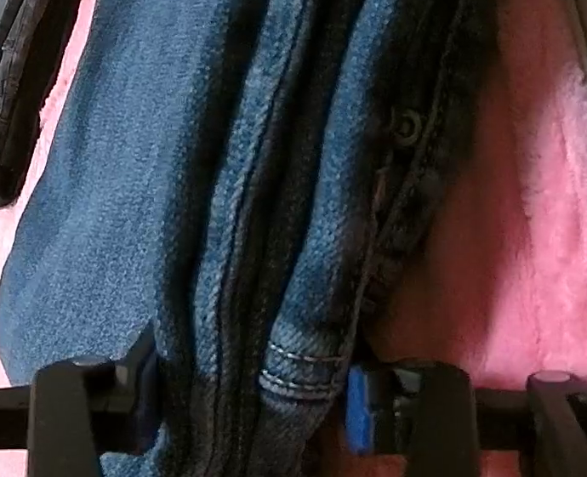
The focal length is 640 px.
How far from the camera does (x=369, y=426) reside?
11.1 centimetres

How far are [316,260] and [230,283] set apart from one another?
1.7 centimetres

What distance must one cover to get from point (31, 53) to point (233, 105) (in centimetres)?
63.8

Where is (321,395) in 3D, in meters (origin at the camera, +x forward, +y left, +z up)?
(0.129, -0.006, -0.033)

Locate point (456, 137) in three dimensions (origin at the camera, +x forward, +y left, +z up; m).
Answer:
(0.140, -0.037, 0.023)

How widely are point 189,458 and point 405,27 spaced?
0.330 feet

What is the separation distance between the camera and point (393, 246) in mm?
142

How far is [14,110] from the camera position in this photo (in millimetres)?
656

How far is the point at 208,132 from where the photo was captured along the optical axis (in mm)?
123

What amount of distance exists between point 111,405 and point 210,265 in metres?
0.034

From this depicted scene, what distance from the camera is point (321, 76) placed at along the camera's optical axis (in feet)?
0.406

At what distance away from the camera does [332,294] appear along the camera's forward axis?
4.89 inches

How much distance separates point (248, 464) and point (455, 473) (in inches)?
2.84

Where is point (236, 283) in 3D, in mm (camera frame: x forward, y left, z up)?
(124, 11, -9)

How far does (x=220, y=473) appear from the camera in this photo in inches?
5.20

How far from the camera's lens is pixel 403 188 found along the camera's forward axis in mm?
137

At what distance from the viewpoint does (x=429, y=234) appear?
5.78 inches
